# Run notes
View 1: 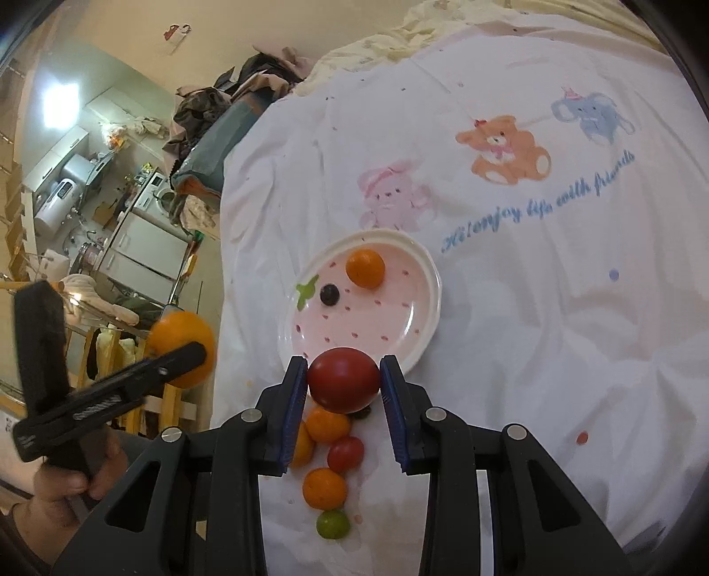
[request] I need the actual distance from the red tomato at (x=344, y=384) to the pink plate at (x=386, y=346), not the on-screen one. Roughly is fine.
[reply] It comes to 17 centimetres.
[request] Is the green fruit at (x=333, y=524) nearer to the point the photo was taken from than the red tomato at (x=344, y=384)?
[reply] nope
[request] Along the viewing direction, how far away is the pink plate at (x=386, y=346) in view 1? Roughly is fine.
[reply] It's 27 centimetres away.
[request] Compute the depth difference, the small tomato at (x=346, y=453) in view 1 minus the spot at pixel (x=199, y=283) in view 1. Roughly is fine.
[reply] About -174 centimetres.
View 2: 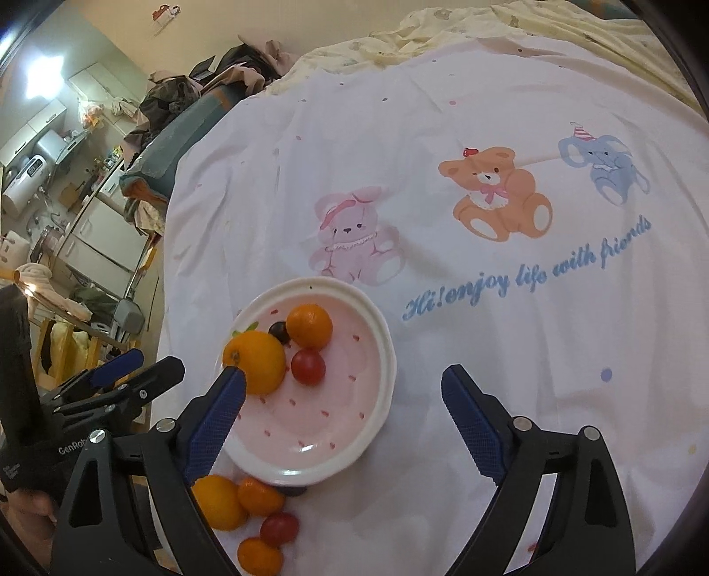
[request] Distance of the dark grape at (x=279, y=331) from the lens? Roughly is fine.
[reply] Depth: 27 centimetres.
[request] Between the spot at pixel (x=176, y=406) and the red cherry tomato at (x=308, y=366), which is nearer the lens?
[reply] The red cherry tomato at (x=308, y=366) is closer to the camera.
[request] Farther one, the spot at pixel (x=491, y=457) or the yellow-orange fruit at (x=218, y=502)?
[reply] The yellow-orange fruit at (x=218, y=502) is further.
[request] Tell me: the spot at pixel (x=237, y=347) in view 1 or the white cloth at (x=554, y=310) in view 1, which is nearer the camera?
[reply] Should be the white cloth at (x=554, y=310) in view 1.
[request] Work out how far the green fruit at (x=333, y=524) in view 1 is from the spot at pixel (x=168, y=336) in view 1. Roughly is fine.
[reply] About 21 centimetres, straight-line.
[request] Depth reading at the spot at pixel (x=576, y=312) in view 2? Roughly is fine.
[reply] The camera is 16 centimetres from the spot at pixel (x=576, y=312) in view 2.
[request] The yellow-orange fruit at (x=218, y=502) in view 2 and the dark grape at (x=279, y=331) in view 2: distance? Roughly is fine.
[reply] 18 centimetres or so.
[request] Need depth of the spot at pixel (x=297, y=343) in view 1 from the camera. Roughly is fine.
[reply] Looks like 32 centimetres.
